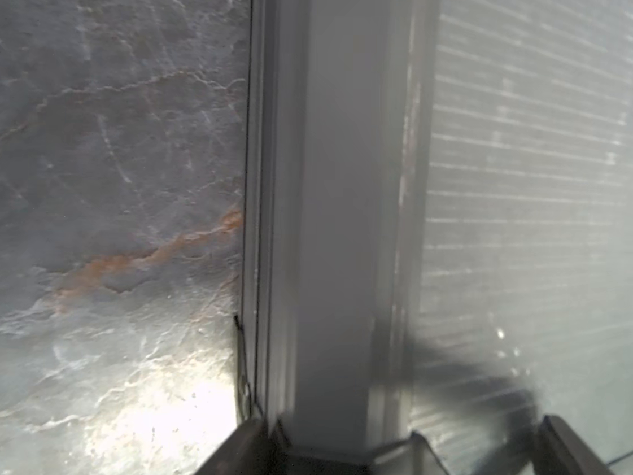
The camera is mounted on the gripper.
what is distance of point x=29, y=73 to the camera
135 mm
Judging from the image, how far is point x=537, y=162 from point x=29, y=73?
150 mm
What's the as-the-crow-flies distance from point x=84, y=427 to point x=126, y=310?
40 mm
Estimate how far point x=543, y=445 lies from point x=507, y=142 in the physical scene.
67 mm
